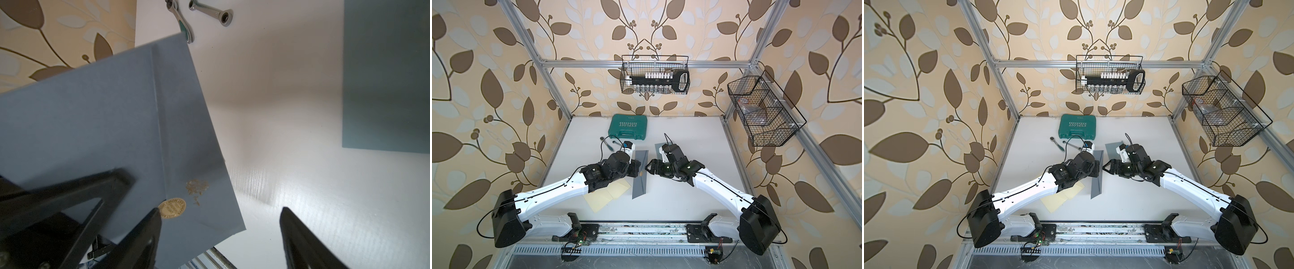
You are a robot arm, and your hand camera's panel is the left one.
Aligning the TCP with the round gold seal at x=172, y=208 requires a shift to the left.
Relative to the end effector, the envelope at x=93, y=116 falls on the left.
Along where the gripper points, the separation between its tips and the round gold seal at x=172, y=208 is 3.1 cm.
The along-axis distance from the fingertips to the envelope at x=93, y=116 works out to 1.6 cm.
